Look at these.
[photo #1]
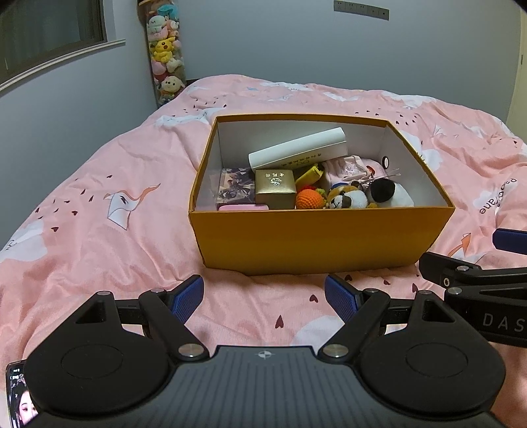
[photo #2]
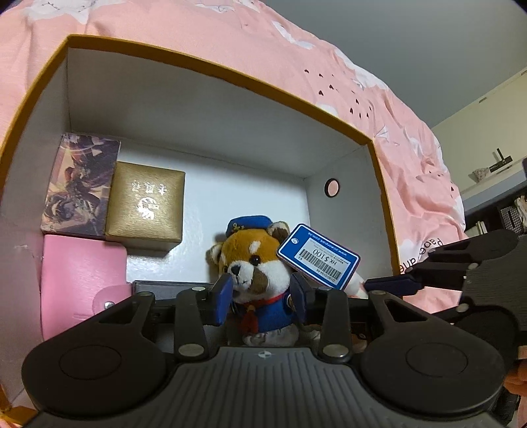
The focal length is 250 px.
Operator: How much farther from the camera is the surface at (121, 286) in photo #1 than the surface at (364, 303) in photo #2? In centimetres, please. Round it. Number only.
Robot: 15
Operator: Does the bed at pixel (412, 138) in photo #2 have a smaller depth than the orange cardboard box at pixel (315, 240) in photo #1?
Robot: Nope
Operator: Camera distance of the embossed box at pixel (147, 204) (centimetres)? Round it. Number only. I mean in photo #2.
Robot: 15
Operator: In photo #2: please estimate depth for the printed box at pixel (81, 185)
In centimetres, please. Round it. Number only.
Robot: 14
